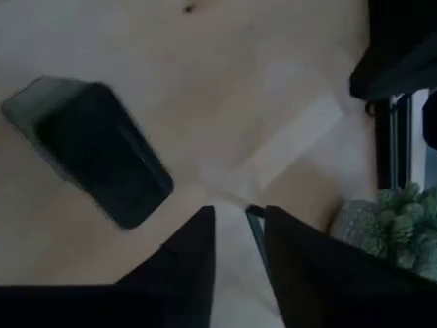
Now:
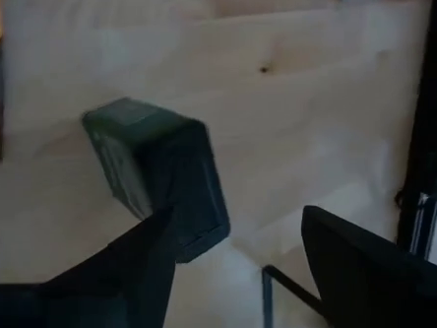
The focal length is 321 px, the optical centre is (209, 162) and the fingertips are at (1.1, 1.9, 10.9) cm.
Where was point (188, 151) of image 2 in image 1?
[96, 119]
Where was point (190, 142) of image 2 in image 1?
[95, 109]
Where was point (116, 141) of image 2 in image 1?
[28, 124]
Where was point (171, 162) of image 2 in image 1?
[81, 132]
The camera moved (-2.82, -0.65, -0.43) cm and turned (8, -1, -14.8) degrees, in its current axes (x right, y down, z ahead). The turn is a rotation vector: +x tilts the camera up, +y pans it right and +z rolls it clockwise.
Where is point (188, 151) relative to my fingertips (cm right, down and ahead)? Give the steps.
Match in image 1: (96, 119)
Lens distortion: small
Without the rotation = (96, 119) rotated by (-8, 1, 14.8) degrees = (113, 138)
Parallax in x = 113 − 188 = -75 px
Pixels from centre = 113 − 209 = -96 px
Depth = (focal length × move right − pixels from centre × move ahead) ÷ parallax = (321 × (-2.82) − (-96) × (-0.43)) ÷ (-75) = (-905.22 − 41.28) ÷ (-75) = -946.5 ÷ (-75) = 12.6 cm
Right of the camera = (x − centre x) × depth ÷ focal length = (188 − 209) × 12.6 ÷ 321 = -0.8 cm
Down from the camera = (y − centre y) × depth ÷ focal length = (151 − 162) × 12.6 ÷ 321 = -0.4 cm
From the fingertips = (right, down, depth) − fingertips = (-0.8, -0.4, 12.6) − (1.1, 1.9, 10.9) = (-1.9, -2.3, 1.7) cm
If I closed now, would that point be between the fingertips? no
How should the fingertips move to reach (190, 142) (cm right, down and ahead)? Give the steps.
Match in image 1: (95, 109)
Lens distortion: small
Without the rotation = (95, 109) rotated by (-8, 1, 14.8) degrees = (114, 128)
Parallax in x = 114 − 190 = -76 px
Pixels from centre = 114 − 209 = -95 px
Depth = (focal length × move right − pixels from centre × move ahead) ÷ parallax = (321 × (-2.82) − (-95) × (-0.43)) ÷ (-76) = (-905.22 − 40.85) ÷ (-76) = -946.07 ÷ (-76) = 12.4 cm
Right of the camera = (x − centre x) × depth ÷ focal length = (190 − 209) × 12.4 ÷ 321 = -0.7 cm
Down from the camera = (y − centre y) × depth ÷ focal length = (142 − 162) × 12.4 ÷ 321 = -0.8 cm
From the fingertips = (right, down, depth) − fingertips = (-0.7, -0.8, 12.4) − (1.1, 1.9, 10.9) = (-1.8, -2.7, 1.5) cm
If I closed now, would that point be between the fingertips? no
